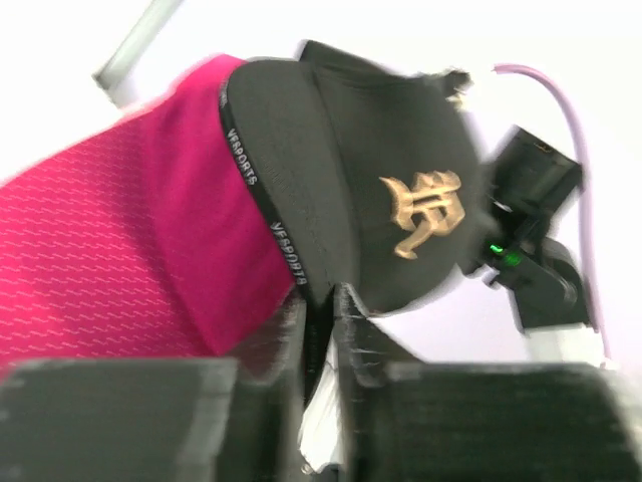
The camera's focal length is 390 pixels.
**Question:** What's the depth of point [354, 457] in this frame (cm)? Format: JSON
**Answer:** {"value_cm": 6.8}

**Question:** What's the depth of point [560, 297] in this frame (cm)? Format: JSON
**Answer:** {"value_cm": 31.7}

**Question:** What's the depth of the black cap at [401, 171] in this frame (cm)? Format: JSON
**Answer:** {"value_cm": 18.2}

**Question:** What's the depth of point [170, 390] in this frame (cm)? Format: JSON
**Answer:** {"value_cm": 3.3}

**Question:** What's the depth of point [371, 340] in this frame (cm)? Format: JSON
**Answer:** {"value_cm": 9.0}

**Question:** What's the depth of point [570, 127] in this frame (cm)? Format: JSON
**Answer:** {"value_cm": 52.2}

